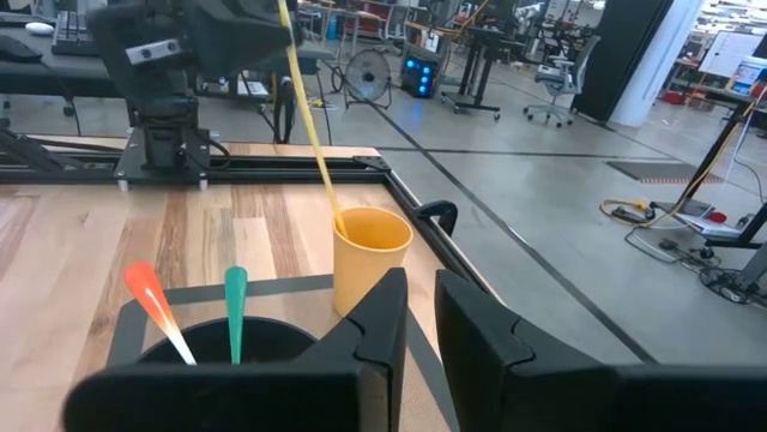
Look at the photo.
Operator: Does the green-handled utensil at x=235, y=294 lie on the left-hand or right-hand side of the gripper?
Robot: Left
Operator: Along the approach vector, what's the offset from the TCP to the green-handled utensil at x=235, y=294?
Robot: Roughly 0.162 m
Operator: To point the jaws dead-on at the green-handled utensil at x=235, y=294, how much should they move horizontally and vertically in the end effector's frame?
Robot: 0.125 m left, 0.104 m down
